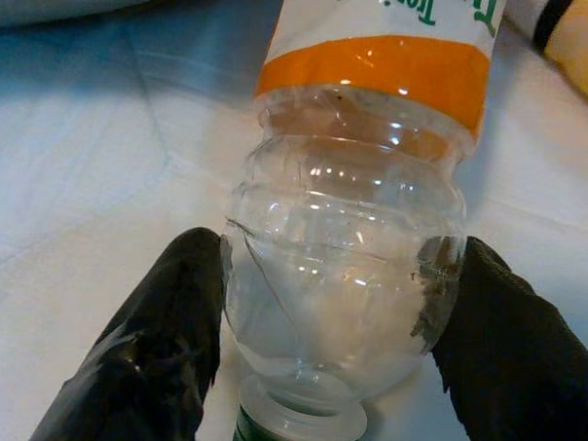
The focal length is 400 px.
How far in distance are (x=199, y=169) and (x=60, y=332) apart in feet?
0.211

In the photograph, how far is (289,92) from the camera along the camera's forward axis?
3.08 inches

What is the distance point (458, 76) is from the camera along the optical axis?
7.3cm

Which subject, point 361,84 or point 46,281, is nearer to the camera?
point 361,84

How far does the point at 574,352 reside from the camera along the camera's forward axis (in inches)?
2.41

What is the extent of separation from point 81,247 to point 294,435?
88 millimetres

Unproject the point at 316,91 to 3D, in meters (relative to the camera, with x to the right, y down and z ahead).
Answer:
(0.004, -0.025, 0.075)

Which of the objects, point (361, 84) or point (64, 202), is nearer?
point (361, 84)

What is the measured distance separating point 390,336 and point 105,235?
0.095 metres

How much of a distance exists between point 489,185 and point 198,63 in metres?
0.111

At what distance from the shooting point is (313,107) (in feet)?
0.252

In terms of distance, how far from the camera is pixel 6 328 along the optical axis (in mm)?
115

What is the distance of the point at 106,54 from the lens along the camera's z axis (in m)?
0.154

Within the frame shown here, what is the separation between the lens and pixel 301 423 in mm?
85

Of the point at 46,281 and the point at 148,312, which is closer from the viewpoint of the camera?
the point at 148,312

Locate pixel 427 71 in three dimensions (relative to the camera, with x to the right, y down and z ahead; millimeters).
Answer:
(24, -27, 71)

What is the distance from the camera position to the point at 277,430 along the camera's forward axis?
8.4 centimetres
